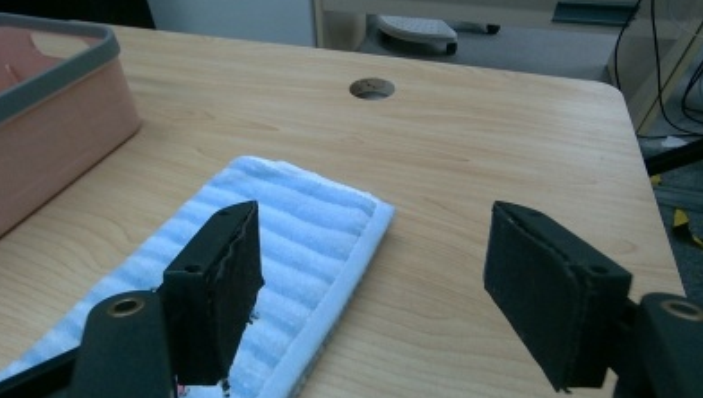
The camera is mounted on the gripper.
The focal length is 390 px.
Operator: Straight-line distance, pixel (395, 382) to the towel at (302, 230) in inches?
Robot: 4.2
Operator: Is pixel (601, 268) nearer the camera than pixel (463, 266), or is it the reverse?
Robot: pixel (601, 268)
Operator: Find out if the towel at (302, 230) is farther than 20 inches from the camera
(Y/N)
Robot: N
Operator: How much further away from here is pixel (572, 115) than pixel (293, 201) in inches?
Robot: 4.2
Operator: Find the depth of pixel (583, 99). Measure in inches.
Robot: 15.6
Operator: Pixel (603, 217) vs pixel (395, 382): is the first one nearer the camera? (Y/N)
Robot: N
